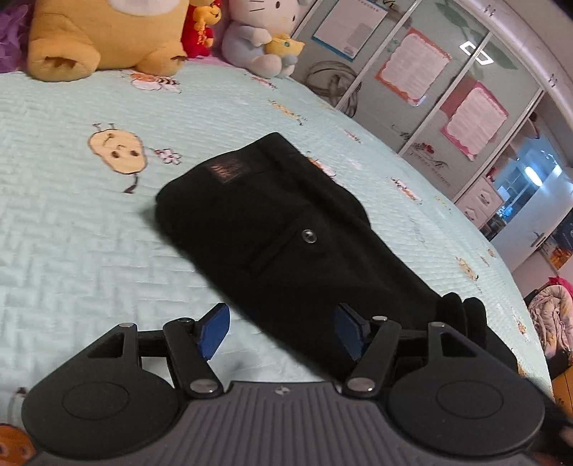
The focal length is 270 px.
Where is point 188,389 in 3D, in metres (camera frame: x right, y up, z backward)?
(-0.024, -0.037, -0.058)

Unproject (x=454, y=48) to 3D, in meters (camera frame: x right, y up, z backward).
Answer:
(1.409, 1.599, -1.387)

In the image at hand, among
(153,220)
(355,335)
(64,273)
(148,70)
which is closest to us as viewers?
(355,335)

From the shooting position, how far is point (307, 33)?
1.74m

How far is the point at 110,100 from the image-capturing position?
0.30 metres

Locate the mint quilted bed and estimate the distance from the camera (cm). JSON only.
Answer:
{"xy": [72, 233], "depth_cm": 16.4}

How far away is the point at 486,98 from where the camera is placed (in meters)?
1.48

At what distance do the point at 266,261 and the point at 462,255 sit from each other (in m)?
0.76

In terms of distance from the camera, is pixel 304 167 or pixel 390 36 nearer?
pixel 304 167

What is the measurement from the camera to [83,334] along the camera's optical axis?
0.421 feet

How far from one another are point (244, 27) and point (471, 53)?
6.333ft

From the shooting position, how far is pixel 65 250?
0.501 ft

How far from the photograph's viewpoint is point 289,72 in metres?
1.06

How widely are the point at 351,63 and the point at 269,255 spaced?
2.24m

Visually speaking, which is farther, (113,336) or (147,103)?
(147,103)

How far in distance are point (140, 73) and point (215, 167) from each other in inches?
17.27

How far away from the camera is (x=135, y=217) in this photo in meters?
0.21

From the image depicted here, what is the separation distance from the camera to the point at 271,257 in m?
0.22
